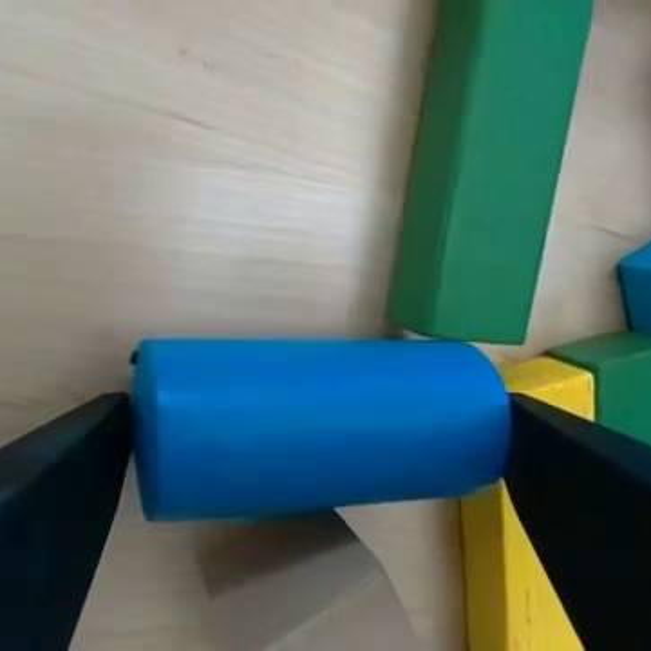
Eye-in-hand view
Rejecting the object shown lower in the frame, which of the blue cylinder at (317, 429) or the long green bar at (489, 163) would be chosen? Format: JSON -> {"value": "the long green bar"}
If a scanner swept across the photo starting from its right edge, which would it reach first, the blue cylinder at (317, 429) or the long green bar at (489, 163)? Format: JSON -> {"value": "the long green bar"}
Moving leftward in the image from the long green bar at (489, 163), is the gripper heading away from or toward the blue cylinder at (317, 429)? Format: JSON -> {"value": "toward"}
